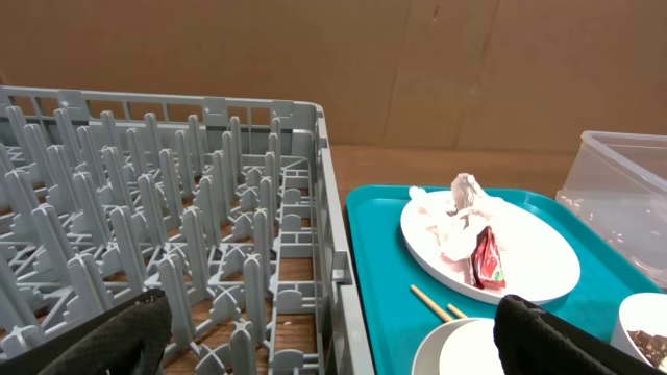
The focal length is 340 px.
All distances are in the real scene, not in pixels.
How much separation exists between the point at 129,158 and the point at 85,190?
0.561 feet

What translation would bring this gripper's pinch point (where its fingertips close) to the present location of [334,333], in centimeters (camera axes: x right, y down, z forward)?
(0.1, 5.4, 10.7)

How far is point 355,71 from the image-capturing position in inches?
21.88

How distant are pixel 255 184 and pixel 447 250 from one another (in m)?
0.244

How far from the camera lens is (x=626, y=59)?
0.592 m

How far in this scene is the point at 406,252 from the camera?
1.218 feet

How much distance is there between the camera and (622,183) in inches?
15.10

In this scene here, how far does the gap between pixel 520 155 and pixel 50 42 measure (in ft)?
2.661

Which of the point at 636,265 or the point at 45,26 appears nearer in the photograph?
the point at 636,265

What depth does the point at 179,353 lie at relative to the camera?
251 millimetres

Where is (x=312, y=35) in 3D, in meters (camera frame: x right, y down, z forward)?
(-0.035, -0.236, 0.521)

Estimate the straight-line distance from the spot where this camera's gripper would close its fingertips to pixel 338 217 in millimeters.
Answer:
153

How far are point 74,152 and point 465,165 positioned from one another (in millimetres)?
587

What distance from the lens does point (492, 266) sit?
330 millimetres

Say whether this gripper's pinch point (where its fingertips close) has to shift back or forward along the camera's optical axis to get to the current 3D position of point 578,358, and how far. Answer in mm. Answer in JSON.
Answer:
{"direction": "back", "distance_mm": 31}

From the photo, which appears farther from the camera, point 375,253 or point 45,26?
point 45,26

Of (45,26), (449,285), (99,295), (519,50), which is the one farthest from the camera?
(519,50)

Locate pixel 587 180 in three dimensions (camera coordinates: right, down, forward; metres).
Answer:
(0.331, -0.010, 0.439)

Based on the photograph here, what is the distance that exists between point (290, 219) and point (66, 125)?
32.1 centimetres

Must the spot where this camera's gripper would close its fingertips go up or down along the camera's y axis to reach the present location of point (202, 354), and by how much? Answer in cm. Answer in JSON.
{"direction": "down", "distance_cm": 8.5}

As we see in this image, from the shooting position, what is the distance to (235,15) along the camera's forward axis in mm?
496

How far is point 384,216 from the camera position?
43.1 centimetres

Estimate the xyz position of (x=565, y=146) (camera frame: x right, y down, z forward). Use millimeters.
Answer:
(465, -85, 676)

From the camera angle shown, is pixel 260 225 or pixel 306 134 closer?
pixel 260 225

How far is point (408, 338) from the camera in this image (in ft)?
0.914

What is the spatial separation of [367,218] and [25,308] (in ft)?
1.052

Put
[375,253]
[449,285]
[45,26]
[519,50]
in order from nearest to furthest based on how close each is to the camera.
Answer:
[449,285] < [375,253] < [45,26] < [519,50]
